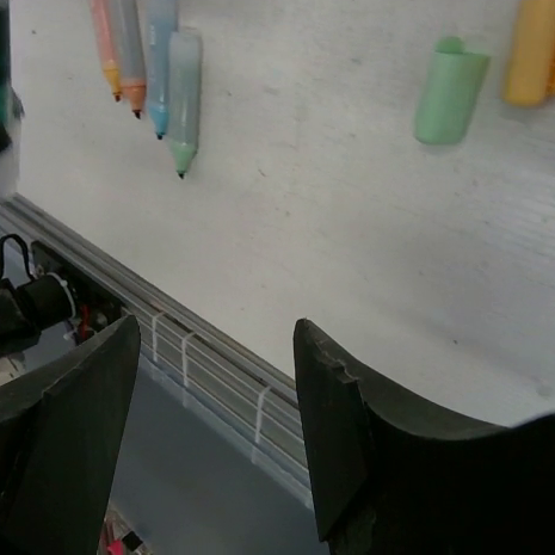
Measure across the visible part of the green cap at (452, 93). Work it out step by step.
Actual span ≈ 2.4 cm
Edge pixels: (425, 85), (475, 101)
Apparent span = √((475 − 425)² + (101 − 85)²) = 52 px
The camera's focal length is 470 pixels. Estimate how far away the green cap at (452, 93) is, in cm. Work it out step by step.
Distance from the camera = focal length × actual span ÷ apparent span = 470 × 2.4 ÷ 52 = 21.7 cm
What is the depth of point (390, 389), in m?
0.090
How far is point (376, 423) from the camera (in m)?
0.070
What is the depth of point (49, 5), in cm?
42.2
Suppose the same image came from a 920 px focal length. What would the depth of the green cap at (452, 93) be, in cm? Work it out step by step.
Distance from the camera = focal length × actual span ÷ apparent span = 920 × 2.4 ÷ 52 = 42.5 cm
